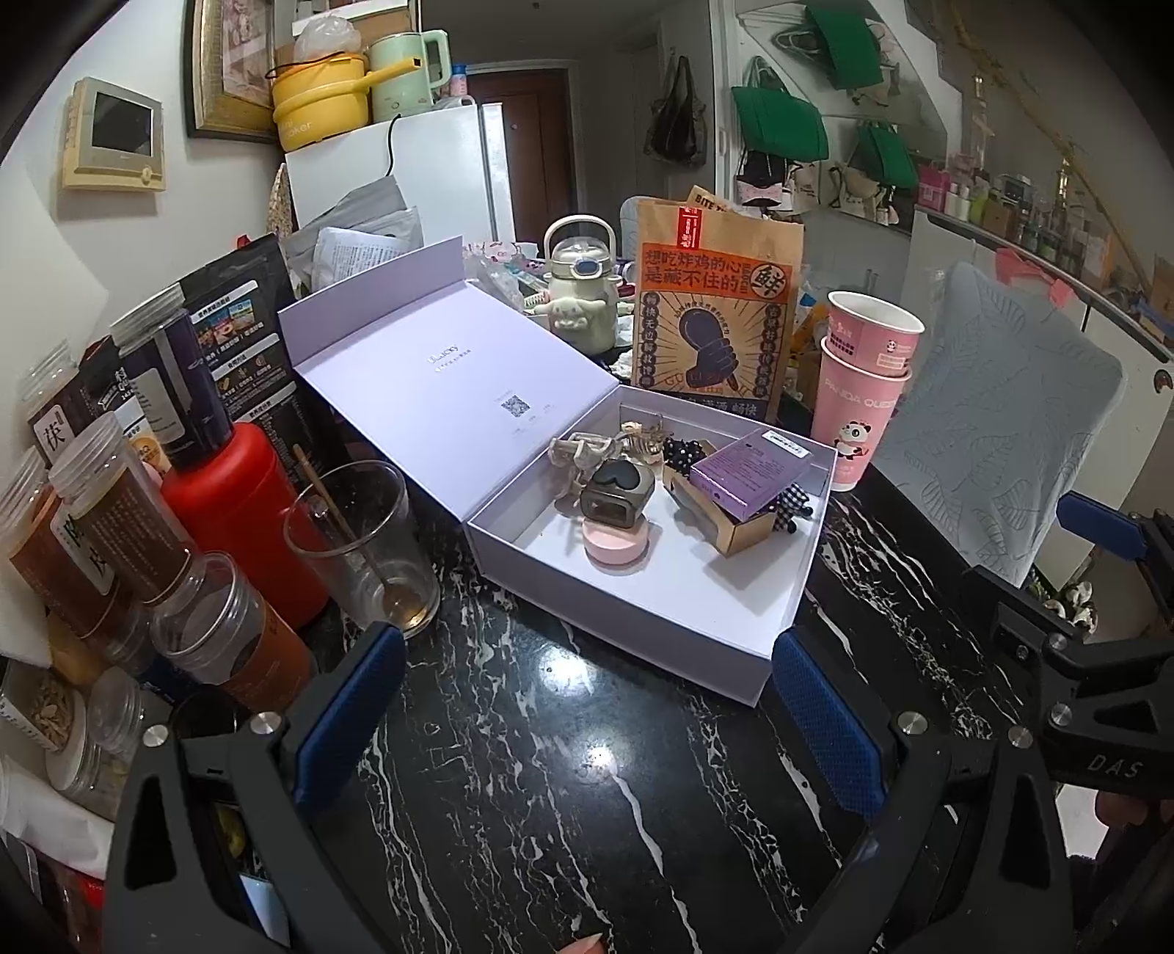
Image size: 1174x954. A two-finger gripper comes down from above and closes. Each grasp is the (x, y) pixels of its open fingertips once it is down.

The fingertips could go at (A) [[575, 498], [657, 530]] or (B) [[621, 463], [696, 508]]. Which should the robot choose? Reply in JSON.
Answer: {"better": "A", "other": "slips"}

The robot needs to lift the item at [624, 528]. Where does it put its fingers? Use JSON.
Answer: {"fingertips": [[578, 531], [660, 489]]}

